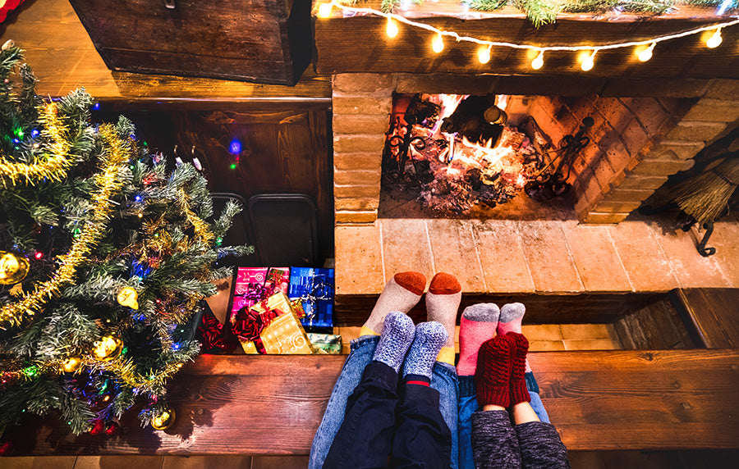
the camera and the point at [523, 262] less than 200 cm apart?
Options: No | Yes
Yes
the camera and the red knitted sock at pixel [494, 371] less than 70 cm apart?
Options: Yes | No
No
the camera and the knitted sock at pixel [444, 309] less than 300 cm apart?
Options: Yes | No
Yes
the camera and the pink sock at pixel [475, 334] less than 70 cm apart?
Options: No | Yes
No
the camera and the point at [43, 330] less than 30 cm apart?
Options: No | Yes
No
the camera and the wrapped gift box at pixel [271, 328] less than 250 cm apart?
Options: Yes | No
Yes
